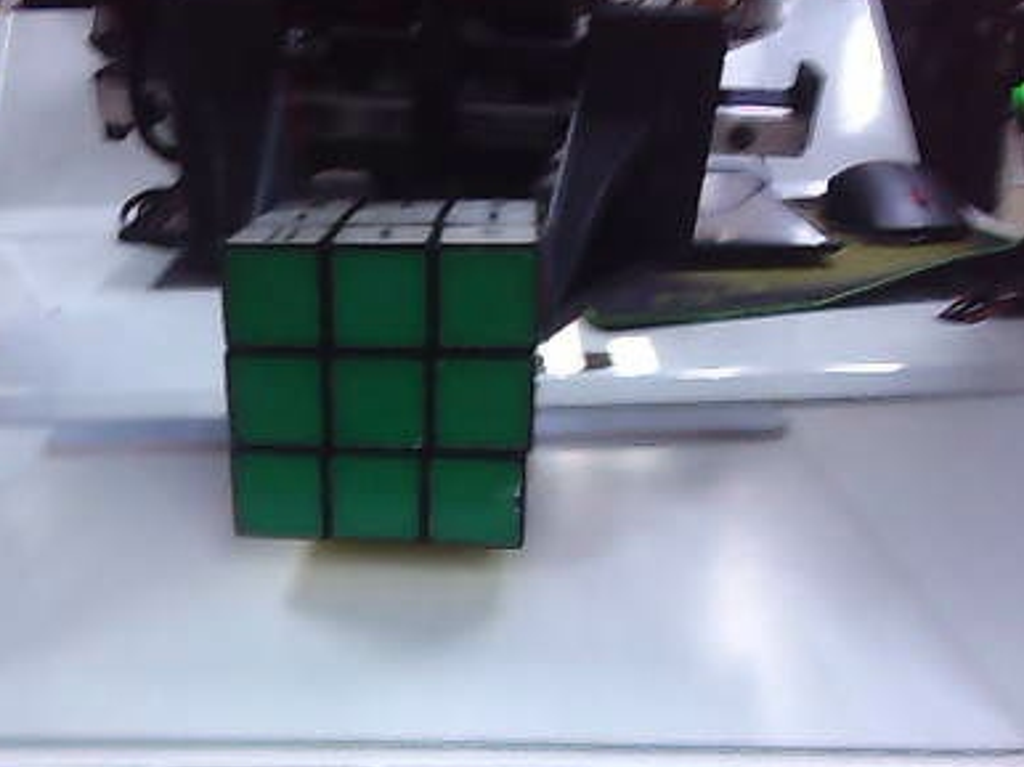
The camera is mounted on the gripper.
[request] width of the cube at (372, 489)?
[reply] 1.5 cm
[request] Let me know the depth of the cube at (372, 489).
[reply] 20.8 cm
